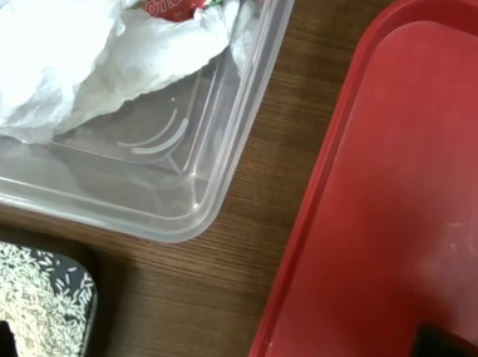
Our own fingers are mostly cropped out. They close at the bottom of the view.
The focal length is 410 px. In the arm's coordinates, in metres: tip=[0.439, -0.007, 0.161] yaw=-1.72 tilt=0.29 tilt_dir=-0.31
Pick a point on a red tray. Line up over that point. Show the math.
Red tray: pixel (454, 236)
Going straight down, the gripper lands at: (202, 206)
Error right in the image ≈ 0.170 m
Error up in the image ≈ -0.020 m
Image right, in the arm's axes = (cos(yaw), sin(yaw)) = (cos(-1.72), sin(-1.72)) = (-0.149, -0.989)
Image up, in the arm's axes = (-sin(yaw), cos(yaw)) = (0.989, -0.149)
Move = error right · image right + error up · image up = 0.170 · (-0.149, -0.989) + (-0.020) · (0.989, -0.149) = (-0.045, -0.165) m
Goal = tip + move = (0.439, -0.007) + (-0.045, -0.165) = (0.394, -0.172) m
Length of the move = √((-0.045)² + (-0.165)²) = 0.171 m
Already lined up (within 0.02 m)? 0.171 ≥ 0.02, so no
